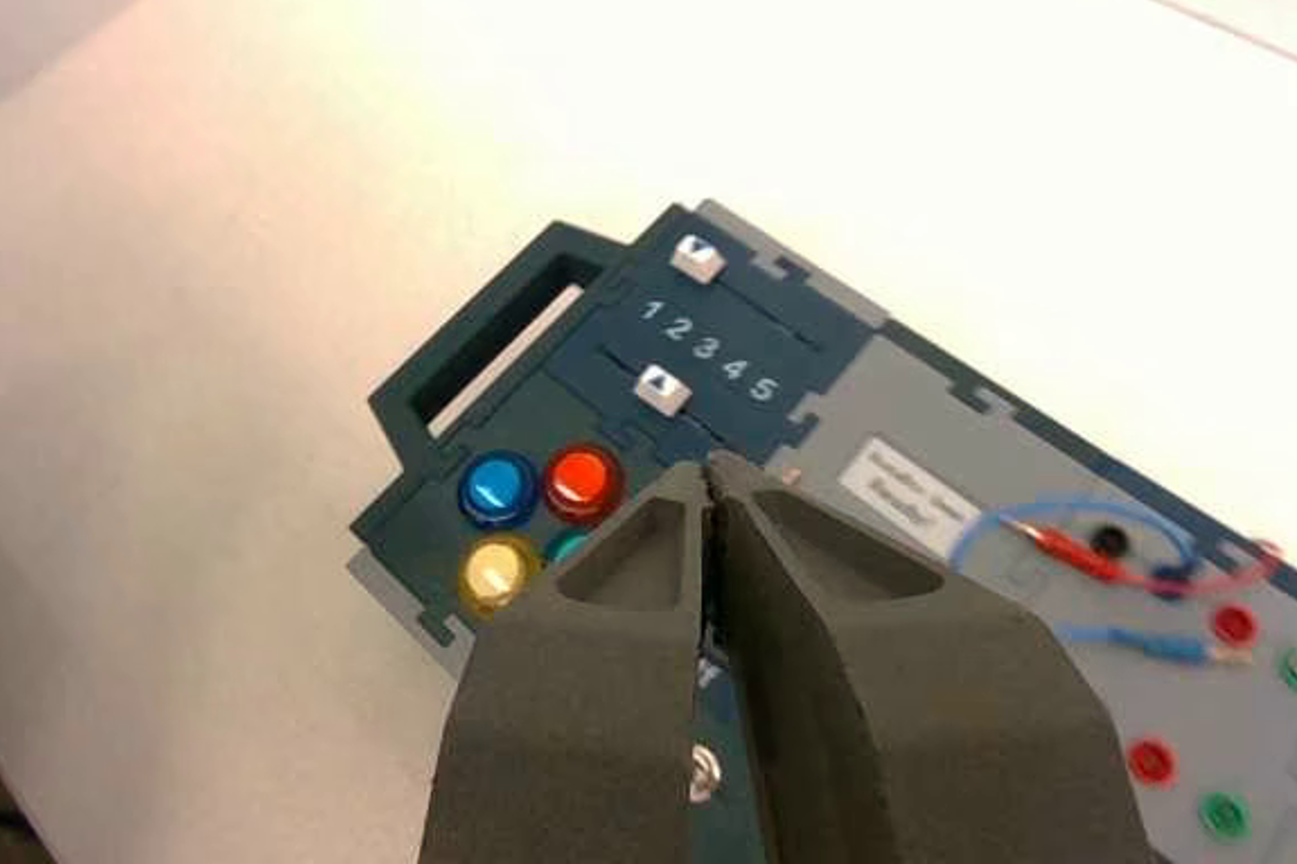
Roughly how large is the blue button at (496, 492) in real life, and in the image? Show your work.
Physical size ≈ 2.8 cm
Opposite edges: (496, 452), (496, 526)
Size in the image = 526 - 452 = 74 px
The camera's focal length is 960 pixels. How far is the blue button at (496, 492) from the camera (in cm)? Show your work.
Depth = focal length * physical size / size in the image = 960 * 2.8 / 74 = 36.3 cm
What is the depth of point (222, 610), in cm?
45.4
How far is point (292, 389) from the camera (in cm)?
51.0
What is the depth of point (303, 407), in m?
0.503
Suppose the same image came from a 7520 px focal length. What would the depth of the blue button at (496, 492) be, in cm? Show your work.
Depth = focal length * physical size / size in the image = 7520 * 2.8 / 74 = 284.5 cm
